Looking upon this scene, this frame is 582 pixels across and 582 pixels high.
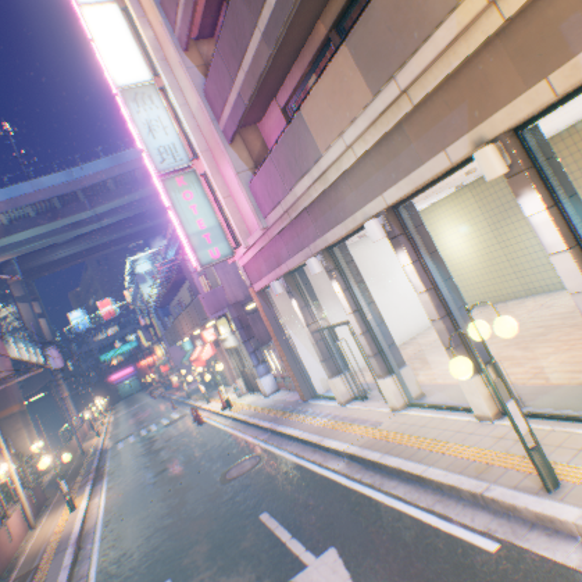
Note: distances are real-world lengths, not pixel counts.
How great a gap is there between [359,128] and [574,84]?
3485 mm

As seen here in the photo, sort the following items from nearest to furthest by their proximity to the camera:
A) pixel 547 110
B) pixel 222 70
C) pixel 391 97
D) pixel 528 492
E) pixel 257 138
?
1. pixel 547 110
2. pixel 528 492
3. pixel 391 97
4. pixel 222 70
5. pixel 257 138

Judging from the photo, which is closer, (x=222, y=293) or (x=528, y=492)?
(x=528, y=492)

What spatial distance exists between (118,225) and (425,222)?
61.1 m

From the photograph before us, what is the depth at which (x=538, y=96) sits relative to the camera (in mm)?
5050

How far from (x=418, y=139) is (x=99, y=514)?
618 inches

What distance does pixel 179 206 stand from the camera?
14773 millimetres

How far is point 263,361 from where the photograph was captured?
20.5 m

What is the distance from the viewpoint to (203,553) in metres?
9.22

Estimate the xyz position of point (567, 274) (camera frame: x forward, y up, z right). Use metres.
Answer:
(5.81, 0.24, 3.56)

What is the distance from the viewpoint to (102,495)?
18.2m

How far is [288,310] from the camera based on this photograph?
16.5m

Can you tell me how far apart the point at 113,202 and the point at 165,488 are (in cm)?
4470

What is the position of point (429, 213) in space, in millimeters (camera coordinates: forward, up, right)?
(17623, 3171, 5528)

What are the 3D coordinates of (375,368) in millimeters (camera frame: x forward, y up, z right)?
(11104, -1832, 2049)

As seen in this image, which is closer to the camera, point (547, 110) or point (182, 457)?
point (547, 110)

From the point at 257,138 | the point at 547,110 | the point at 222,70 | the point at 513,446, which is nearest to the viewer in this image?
the point at 547,110

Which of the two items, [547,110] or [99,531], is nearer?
[547,110]

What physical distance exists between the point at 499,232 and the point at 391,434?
9.00m

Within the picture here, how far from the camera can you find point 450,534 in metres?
6.31

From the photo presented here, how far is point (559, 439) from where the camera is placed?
6756 mm

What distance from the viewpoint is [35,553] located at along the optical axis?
1397cm

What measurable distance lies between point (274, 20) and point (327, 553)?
938 cm
